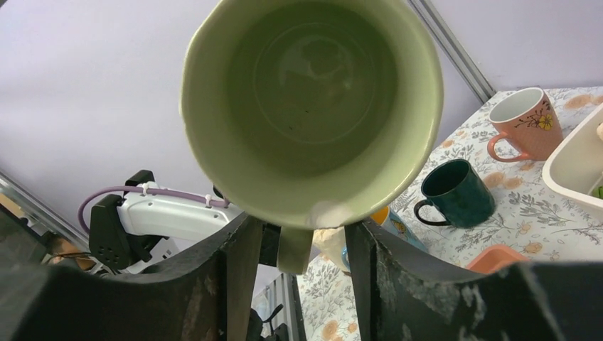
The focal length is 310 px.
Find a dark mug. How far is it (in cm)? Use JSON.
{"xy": [455, 191], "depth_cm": 47.6}
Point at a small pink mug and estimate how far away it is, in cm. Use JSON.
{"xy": [524, 120], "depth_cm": 45.8}
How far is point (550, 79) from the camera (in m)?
0.62
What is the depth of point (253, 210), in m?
0.12
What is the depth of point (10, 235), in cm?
62.4
